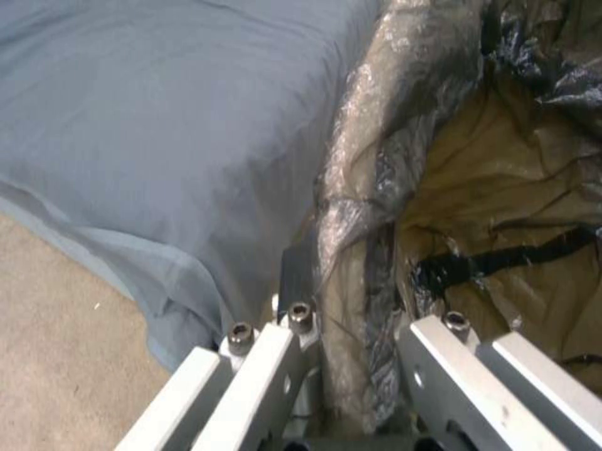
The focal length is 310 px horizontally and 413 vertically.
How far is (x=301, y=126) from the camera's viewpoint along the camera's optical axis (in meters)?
0.410

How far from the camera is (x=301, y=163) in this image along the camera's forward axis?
0.428 metres

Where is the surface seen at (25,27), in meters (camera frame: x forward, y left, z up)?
(0.523, 0.474, 0.265)

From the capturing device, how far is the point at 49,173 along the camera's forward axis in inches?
12.34

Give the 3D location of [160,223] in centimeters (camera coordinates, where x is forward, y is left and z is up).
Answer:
(27.4, 12.5, 0.5)

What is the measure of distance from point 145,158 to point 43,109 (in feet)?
0.585

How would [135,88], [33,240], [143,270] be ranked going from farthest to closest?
[33,240] > [135,88] > [143,270]

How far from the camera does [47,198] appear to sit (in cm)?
29.5

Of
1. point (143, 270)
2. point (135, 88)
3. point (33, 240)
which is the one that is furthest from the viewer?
point (33, 240)

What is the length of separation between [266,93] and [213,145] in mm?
102

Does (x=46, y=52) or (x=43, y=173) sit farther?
(x=46, y=52)

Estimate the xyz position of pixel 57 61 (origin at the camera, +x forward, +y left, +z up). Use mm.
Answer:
(452, 363, 192)

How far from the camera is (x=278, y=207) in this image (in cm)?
39.3

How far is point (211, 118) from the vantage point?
362 millimetres

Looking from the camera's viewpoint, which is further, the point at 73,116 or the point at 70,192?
the point at 73,116

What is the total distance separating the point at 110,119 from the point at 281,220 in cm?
22.7

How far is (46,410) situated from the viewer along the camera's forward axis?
1.557ft

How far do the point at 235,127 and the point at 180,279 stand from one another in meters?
0.155

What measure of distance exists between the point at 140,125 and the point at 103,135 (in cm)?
4.0

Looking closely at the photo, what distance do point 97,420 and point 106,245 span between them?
1.060 feet

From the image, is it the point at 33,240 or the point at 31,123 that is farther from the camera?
the point at 33,240

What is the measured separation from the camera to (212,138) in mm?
340

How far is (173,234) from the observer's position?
0.889 feet
